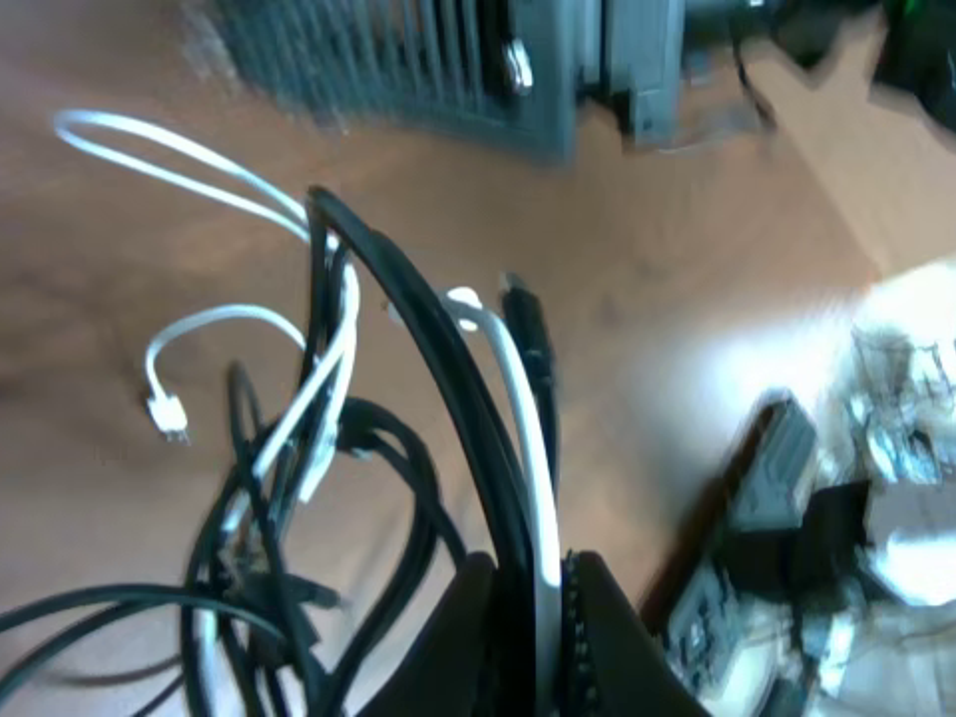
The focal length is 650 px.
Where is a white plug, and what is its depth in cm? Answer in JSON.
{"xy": [166, 409], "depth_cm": 34.9}
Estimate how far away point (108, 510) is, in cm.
32.2
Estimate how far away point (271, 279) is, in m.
0.403
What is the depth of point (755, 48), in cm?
20.2
